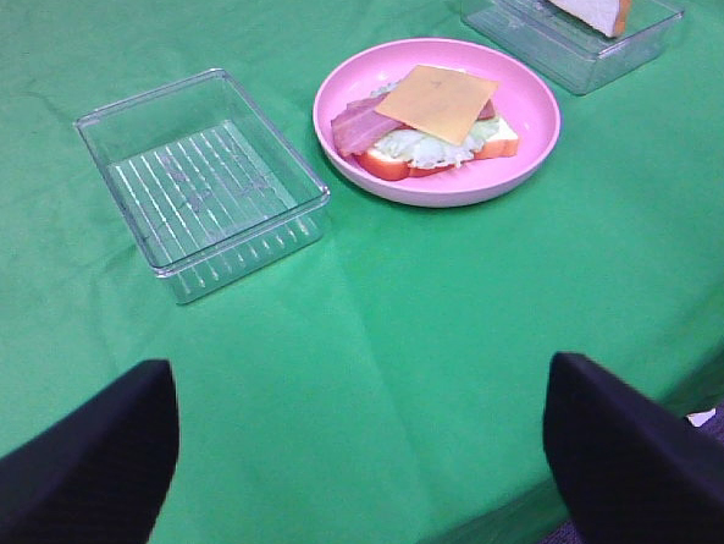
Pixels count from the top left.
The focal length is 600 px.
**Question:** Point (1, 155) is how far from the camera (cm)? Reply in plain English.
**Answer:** The distance between the lens and point (1, 155) is 52.9 cm.

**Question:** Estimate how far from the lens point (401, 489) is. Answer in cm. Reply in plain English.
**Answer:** Point (401, 489) appears at a camera distance of 35.3 cm.

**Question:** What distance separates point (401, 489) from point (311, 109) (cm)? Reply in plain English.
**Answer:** The distance from point (401, 489) to point (311, 109) is 35.5 cm.

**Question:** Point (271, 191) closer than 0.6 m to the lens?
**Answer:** yes

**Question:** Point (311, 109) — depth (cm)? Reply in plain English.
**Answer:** The camera sees point (311, 109) at a depth of 56.3 cm.

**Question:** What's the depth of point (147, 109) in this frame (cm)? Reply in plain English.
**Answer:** From where the picture was taken, point (147, 109) is about 50.8 cm away.

